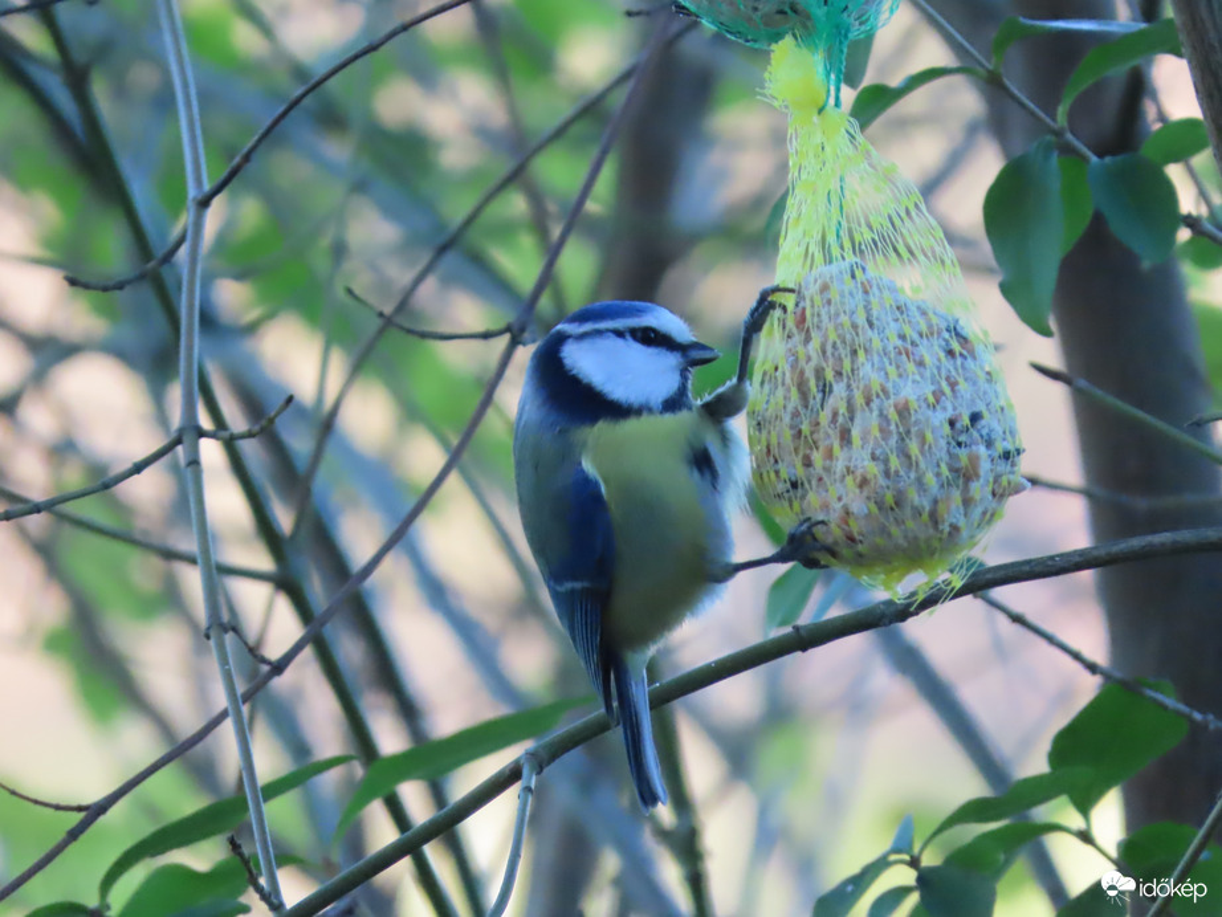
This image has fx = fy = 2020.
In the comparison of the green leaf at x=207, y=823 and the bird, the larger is the bird.
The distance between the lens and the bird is 456 mm.
